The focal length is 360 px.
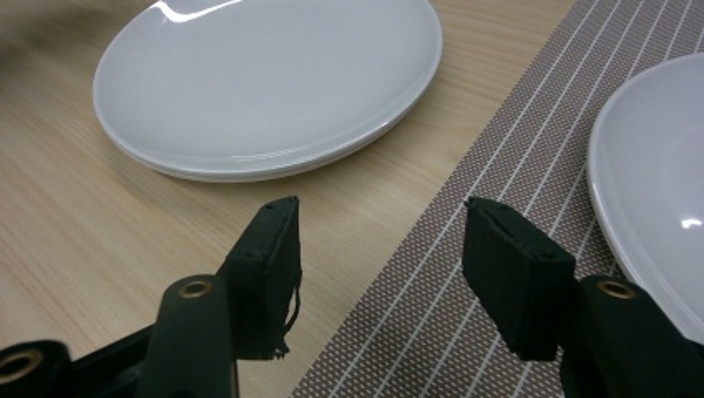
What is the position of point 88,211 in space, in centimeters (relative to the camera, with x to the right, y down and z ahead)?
(-13.4, 0.7, 18.3)

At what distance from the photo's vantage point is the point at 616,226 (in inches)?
5.37

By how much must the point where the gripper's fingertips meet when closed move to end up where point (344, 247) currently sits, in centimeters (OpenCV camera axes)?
(-1.2, 1.5, 4.8)

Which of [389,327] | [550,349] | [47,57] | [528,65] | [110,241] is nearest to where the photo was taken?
[550,349]

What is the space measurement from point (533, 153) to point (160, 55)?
0.24 meters

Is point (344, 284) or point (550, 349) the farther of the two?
point (344, 284)

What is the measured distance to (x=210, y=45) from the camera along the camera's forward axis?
24.8 centimetres

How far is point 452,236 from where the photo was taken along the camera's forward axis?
160 millimetres

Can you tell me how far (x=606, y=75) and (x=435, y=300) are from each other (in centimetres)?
17.4

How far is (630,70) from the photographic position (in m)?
0.21

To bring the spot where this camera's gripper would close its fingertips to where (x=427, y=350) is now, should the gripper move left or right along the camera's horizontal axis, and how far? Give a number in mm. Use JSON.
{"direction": "right", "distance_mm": 20}

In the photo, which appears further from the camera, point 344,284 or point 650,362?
point 344,284

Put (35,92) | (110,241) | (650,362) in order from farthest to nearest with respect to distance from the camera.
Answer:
(35,92) > (110,241) > (650,362)

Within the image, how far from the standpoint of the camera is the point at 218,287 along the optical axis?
0.07 m

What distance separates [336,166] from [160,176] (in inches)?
3.73

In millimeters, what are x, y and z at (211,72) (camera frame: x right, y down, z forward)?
(-90, -82, 233)

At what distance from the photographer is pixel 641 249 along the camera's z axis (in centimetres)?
14.6

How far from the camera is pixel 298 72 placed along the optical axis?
0.23m

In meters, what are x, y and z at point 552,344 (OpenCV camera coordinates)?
(0.041, 0.029, 0.072)

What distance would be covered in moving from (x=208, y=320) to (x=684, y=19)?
326mm

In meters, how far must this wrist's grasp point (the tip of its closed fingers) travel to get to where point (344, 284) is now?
0.05

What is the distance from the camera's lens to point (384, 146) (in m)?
0.19

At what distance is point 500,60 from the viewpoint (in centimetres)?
22.4

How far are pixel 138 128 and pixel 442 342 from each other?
0.597 feet

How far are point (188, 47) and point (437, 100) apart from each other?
0.17 meters

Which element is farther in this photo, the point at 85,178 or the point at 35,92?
the point at 35,92

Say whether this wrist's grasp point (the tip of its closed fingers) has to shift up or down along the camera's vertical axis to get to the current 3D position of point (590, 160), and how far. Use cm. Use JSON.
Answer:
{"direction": "up", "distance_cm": 2.3}
